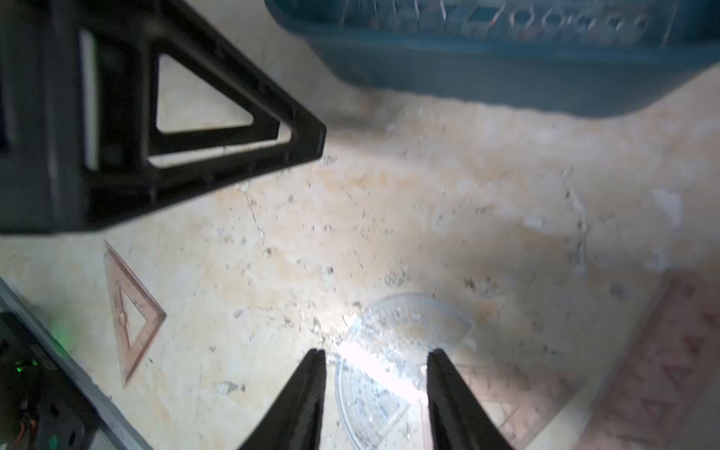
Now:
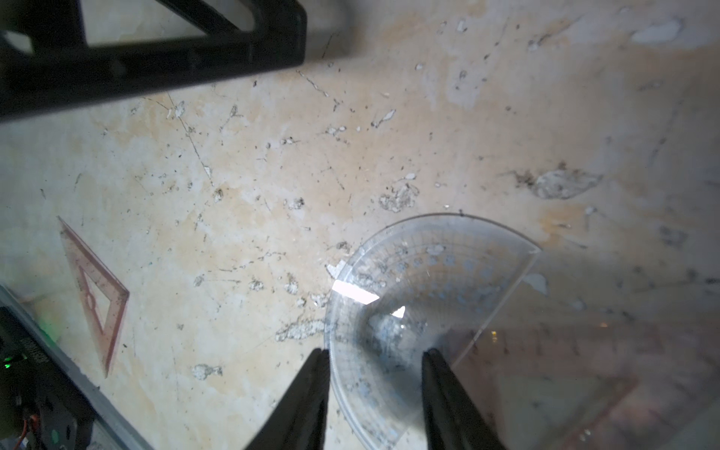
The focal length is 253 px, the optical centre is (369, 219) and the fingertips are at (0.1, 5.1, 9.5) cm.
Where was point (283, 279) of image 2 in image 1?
[309, 321]
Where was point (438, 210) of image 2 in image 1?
[420, 292]
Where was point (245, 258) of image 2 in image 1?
[281, 302]
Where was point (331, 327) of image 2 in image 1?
[341, 360]
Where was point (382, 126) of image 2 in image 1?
[391, 234]
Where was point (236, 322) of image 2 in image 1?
[265, 350]
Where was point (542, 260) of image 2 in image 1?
[475, 331]
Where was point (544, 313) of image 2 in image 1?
[474, 362]
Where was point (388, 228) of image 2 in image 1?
[388, 298]
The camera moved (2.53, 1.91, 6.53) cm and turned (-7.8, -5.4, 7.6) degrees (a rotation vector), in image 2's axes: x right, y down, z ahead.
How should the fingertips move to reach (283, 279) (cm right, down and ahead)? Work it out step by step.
In image 1: (309, 321)
Lens distortion: small
With the camera's turn undone = (309, 321) rotated by (7.8, 5.4, -7.6) degrees = (347, 287)
Disparity in x = 347 − 283 = 64 px
Pixels from centre = 347 − 369 = -22 px
Depth = (focal length × move right − pixels from centre × move ahead) ÷ disparity = (253 × 2.53 − (-22) × 6.53) ÷ 64 = (640.09 − (-143.66)) ÷ 64 = 783.75 ÷ 64 = 12.2 cm
Right of the camera ≈ -4.2 cm
Down from the camera ≈ 2.7 cm
From the fingertips = (right, down, depth) − fingertips = (-4.2, 2.7, 12.2) − (0.1, 5.1, 9.5) = (-4.3, -2.4, 2.7) cm
Is that point where the fingertips would close? no
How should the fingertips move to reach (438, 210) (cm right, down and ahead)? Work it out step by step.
In image 1: (420, 292)
Lens distortion: small, but non-square pixels can throw off triangulation
Depth ≈ 9.7 cm
Right of the camera = (x − centre x) × depth ÷ focal length = (438 − 369) × 9.7 ÷ 253 = 2.6 cm
Down from the camera = (y − centre y) × depth ÷ focal length = (210 − 219) × 9.7 ÷ 253 = -0.3 cm
From the fingertips = (right, down, depth) − fingertips = (2.6, -0.3, 9.7) − (0.1, 5.1, 9.5) = (2.5, -5.4, 0.2) cm
Is that point where the fingertips would close? no
